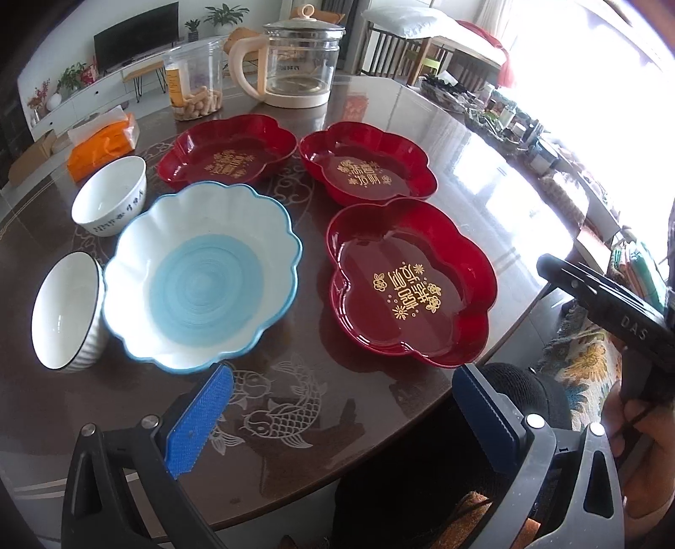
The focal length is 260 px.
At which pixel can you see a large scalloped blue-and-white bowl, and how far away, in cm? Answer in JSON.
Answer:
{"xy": [203, 277], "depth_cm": 22.4}

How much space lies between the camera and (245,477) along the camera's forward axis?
16.5 cm

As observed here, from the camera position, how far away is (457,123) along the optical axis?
524mm

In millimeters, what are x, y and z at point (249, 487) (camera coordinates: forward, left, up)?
(161, 77, -164)

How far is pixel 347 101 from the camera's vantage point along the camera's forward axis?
18.11 inches

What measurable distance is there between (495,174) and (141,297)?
617 millimetres

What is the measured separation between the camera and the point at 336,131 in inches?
12.76

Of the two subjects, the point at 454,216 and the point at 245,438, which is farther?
the point at 454,216

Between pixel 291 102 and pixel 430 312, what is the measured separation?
442 mm

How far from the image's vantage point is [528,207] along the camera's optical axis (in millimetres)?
410

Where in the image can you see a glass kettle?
[291, 63]

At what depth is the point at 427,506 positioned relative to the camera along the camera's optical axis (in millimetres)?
159

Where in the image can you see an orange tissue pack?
(103, 144)

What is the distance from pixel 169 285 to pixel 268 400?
0.475 feet

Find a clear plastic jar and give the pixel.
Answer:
(195, 80)

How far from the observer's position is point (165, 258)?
0.717 feet

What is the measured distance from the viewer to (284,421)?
0.194 m

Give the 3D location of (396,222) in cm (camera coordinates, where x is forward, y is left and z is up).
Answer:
(27.9, -6.1, 7.5)

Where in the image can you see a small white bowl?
(111,195)

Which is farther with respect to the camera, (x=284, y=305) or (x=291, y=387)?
(x=291, y=387)

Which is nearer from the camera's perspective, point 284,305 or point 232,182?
point 284,305

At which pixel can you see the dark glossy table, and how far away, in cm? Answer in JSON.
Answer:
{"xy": [460, 158], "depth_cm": 42.9}

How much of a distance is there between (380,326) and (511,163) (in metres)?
0.773
